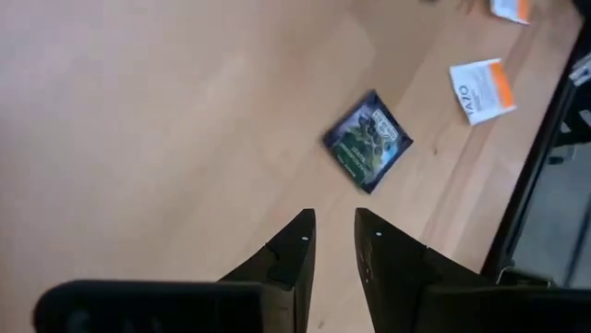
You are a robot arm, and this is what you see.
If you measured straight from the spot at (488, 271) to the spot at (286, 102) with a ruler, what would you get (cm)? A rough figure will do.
27 centimeters
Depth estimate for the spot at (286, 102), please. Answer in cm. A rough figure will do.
25 centimeters
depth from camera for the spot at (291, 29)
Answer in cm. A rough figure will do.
25 centimeters
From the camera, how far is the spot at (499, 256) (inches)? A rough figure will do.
12 inches
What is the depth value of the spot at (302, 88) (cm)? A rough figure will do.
25 centimeters
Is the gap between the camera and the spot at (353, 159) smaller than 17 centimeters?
no
